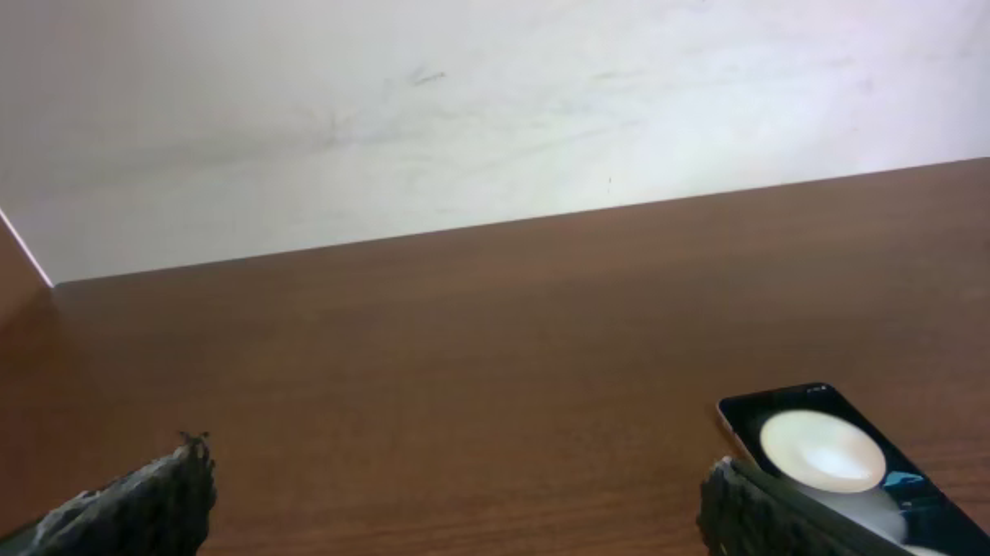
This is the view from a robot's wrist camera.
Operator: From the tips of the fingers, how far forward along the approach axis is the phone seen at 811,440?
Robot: About 0.154 m.
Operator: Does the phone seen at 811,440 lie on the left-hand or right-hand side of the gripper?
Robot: Right.
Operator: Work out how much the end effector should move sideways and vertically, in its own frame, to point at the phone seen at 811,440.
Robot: Right: 0.189 m and down: 0.126 m.
